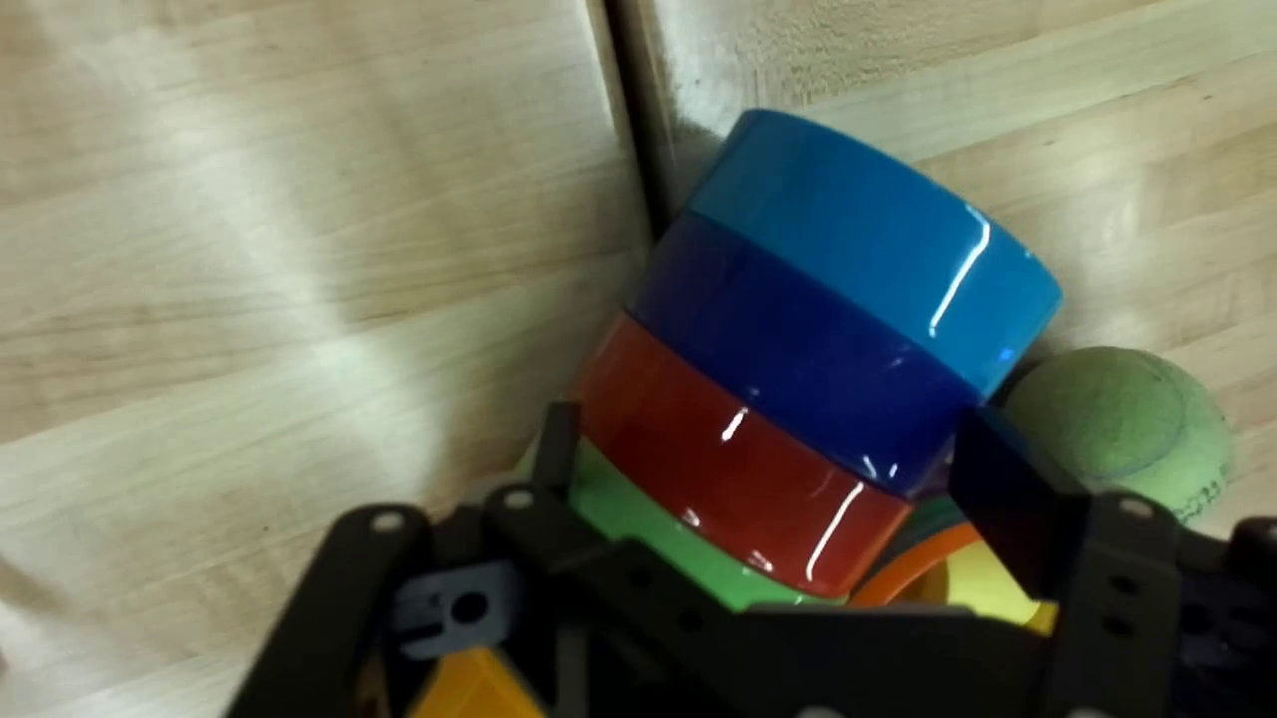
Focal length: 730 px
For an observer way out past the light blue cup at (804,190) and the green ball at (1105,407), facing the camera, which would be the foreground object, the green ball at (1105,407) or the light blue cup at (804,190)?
the green ball
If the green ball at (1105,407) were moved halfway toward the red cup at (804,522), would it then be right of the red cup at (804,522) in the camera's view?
yes
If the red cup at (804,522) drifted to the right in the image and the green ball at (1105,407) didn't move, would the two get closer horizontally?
yes
